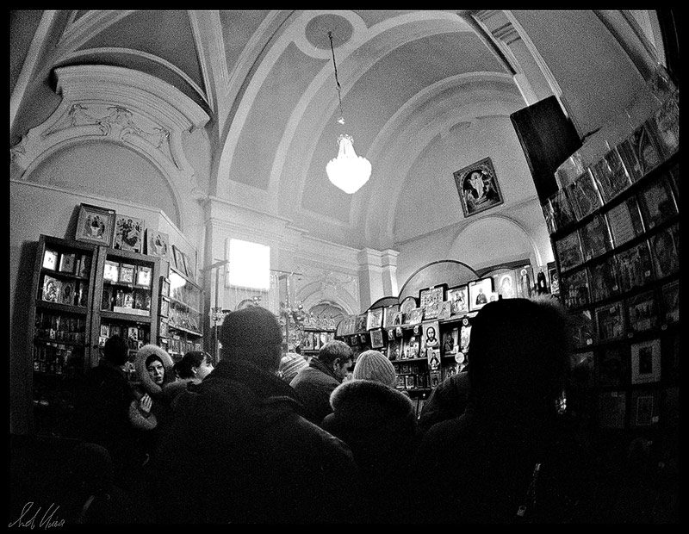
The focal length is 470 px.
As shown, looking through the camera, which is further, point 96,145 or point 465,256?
point 465,256

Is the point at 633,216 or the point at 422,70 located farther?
the point at 422,70

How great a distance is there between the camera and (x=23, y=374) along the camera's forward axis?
14.8 feet

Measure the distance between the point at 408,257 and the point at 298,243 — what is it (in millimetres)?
2658

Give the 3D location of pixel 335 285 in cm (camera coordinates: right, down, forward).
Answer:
(-19, 39, 991)

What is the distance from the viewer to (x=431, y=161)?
10.1 meters

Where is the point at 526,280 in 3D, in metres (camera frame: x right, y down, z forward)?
(2.36, 0.17, 6.04)

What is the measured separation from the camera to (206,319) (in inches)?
291

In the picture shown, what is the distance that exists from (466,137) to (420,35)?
7.68 feet

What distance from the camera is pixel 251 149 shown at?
832 centimetres

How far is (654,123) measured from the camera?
6.92 feet

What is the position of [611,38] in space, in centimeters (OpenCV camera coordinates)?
(154, -132, 269)

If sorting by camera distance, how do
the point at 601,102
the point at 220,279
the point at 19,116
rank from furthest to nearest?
the point at 220,279, the point at 19,116, the point at 601,102

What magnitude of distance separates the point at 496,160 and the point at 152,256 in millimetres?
6531

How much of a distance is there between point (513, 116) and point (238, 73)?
564cm

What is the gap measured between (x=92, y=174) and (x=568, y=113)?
6.00m

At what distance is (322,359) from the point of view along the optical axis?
10.9 feet

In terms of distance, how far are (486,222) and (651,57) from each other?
6.85 m

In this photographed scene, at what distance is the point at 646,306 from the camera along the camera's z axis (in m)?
2.24

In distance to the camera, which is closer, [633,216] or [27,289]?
[633,216]

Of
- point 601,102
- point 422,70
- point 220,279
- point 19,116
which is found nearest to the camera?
point 601,102

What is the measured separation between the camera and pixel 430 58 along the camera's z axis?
8.59m

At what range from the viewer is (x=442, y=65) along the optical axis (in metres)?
8.72
